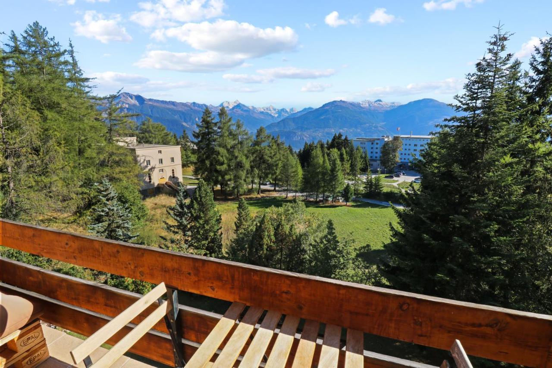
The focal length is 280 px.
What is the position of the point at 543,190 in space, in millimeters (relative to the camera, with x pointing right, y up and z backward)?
(9501, -245, -9766)

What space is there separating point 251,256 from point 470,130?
33.7ft

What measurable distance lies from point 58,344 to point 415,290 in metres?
9.63

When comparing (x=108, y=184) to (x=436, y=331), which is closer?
(x=436, y=331)

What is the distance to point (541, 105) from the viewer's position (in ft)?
33.4

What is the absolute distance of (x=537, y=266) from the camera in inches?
329

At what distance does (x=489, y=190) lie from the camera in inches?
330

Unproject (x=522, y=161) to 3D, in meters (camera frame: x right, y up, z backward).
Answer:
(7.67, 0.70, -8.58)

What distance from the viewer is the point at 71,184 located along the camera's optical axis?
15.7 meters

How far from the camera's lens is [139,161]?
101ft

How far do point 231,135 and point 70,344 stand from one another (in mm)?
33617

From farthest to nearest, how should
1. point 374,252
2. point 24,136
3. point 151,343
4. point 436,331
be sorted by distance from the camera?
point 374,252
point 24,136
point 151,343
point 436,331

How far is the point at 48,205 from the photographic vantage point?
45.4 ft

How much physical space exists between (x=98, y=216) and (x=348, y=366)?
16.5 m

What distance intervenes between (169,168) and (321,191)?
2108 cm

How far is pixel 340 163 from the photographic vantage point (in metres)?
39.1

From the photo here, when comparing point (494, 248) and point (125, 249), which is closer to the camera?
point (125, 249)

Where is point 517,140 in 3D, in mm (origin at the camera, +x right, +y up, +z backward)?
(7450, 1345, -8492)

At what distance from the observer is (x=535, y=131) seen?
33.0 ft

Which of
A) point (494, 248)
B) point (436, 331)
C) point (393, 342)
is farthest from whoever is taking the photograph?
point (393, 342)

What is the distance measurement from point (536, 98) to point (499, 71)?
12.3 ft

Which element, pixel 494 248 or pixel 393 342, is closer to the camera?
pixel 494 248

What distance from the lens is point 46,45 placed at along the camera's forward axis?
20.5m
